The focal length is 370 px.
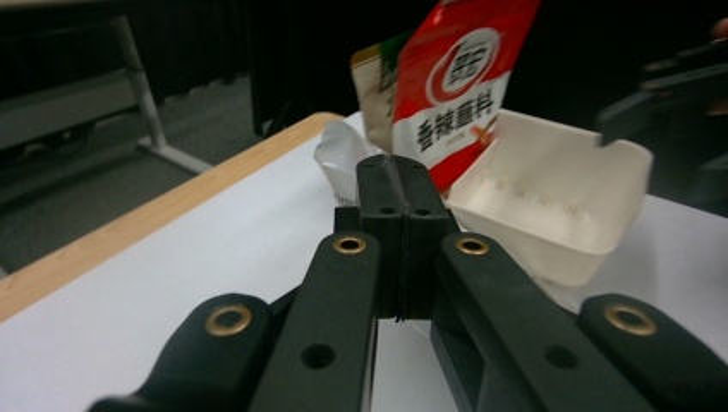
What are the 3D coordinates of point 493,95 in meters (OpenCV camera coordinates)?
(0.131, -0.112, 0.375)

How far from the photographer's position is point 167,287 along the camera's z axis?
31.0cm

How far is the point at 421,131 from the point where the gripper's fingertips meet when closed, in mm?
236

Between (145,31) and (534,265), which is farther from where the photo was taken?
(145,31)

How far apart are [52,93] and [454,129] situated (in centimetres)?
166.7

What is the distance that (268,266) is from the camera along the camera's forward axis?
0.333 meters

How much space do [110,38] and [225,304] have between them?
2.336m

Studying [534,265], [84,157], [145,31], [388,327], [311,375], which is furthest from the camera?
[145,31]

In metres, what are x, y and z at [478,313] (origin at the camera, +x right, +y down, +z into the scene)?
(0.019, 0.018, 0.062)

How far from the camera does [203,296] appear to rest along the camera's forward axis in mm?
305

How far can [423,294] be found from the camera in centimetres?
9.3

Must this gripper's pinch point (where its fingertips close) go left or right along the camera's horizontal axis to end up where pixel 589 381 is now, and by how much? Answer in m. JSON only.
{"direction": "right", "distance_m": 0.024}

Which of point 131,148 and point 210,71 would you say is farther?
point 210,71

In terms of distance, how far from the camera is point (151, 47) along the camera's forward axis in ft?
6.777

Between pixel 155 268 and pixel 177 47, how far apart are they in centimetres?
229.8

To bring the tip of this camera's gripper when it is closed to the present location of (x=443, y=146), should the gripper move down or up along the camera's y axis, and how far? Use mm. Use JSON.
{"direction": "up", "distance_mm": 53}

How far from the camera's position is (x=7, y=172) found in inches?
63.61

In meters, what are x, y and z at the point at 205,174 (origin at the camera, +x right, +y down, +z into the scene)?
(-0.204, -0.041, 0.477)

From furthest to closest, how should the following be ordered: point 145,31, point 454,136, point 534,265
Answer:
point 145,31 > point 454,136 > point 534,265

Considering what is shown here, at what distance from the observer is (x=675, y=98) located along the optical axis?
0.777 ft

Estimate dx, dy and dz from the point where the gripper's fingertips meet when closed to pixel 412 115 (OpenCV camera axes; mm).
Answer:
(37, -72, 207)

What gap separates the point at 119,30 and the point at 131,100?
31.5 centimetres

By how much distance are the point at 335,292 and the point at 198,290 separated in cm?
28.4

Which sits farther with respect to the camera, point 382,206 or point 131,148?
point 131,148

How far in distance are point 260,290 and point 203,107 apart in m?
2.213

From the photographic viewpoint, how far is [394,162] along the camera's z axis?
5.03 inches

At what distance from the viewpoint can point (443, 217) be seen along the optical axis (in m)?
0.086
